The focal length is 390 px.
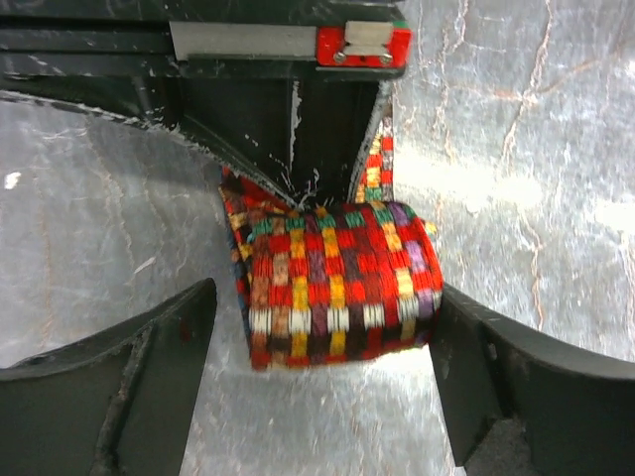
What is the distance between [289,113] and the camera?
11.4 cm

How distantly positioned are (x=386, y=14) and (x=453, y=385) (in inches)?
3.91

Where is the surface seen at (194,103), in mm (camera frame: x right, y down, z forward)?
(-37, -39, 112)

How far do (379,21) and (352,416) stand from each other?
165 mm

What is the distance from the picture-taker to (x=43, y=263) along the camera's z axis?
17.0cm

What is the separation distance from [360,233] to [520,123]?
0.107 metres

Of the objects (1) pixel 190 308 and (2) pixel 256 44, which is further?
(1) pixel 190 308

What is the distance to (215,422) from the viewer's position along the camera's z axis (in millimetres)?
179

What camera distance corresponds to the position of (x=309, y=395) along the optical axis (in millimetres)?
181

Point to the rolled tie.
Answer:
[337,269]

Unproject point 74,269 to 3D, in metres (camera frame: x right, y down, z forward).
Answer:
(-0.110, 0.013, 0.171)

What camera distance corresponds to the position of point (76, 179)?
0.168 metres

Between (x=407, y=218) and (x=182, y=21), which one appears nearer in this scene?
(x=182, y=21)

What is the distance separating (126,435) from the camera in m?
0.082

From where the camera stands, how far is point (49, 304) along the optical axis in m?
0.171

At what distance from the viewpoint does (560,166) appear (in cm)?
18.1

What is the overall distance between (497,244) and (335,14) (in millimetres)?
141

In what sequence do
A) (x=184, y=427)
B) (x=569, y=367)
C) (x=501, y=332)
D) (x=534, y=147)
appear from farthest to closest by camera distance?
(x=534, y=147) > (x=184, y=427) > (x=501, y=332) > (x=569, y=367)
